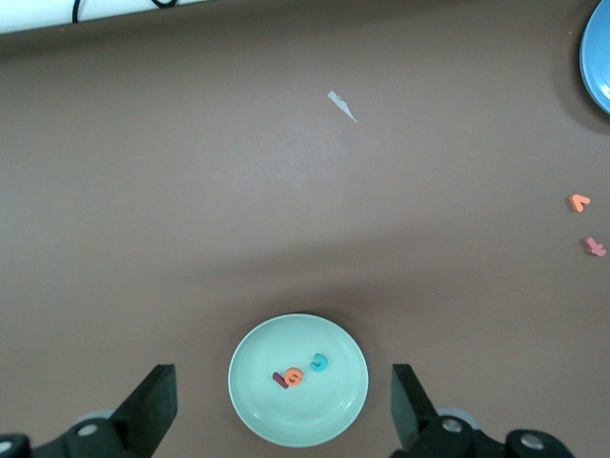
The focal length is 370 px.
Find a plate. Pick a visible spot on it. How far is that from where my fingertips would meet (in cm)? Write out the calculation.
Where the fingertips would meet: at (284, 372), depth ≈ 16.4 cm
Plate: at (306, 414), depth ≈ 54.1 cm
Forward = object depth - fingertip depth = 54.1 - 16.4 = 37.7 cm
Right of the fingertips ≈ 0.8 cm
Down from the fingertips ≈ 20.4 cm
Distance = √(forward² + right² + down²) = √(37.7² + 0.8² + 20.4²) = 42.9 cm
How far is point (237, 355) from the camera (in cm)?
51.6
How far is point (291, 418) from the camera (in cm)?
54.1
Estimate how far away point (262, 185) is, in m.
0.51
